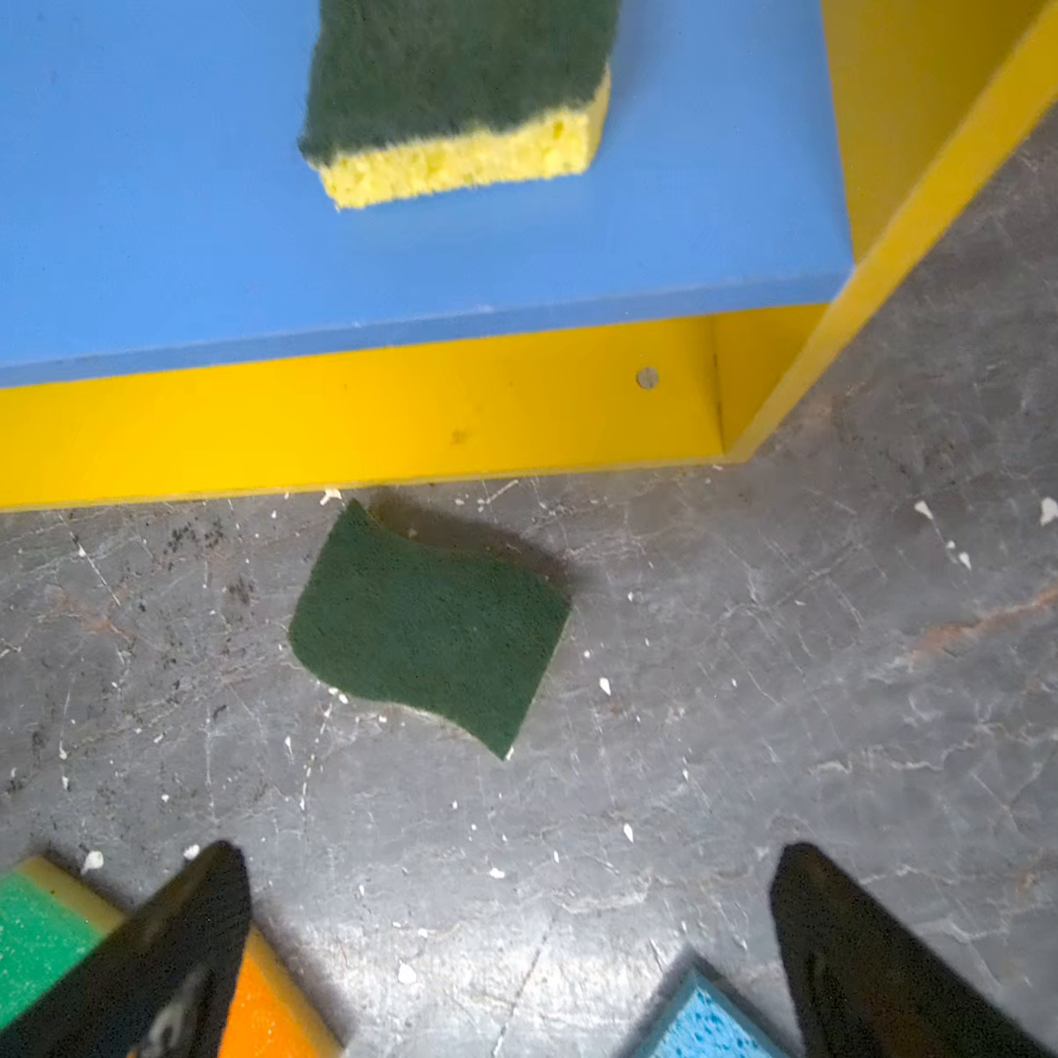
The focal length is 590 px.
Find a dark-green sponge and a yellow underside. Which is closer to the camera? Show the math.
Dark-green sponge: at (428, 629), depth ≈ 25.0 cm
Yellow underside: at (546, 148), depth ≈ 13.4 cm
Compare the depths: 13.4 < 25.0
Closer: yellow underside
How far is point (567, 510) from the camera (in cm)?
27.6
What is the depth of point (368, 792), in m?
0.267
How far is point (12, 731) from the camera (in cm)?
30.0
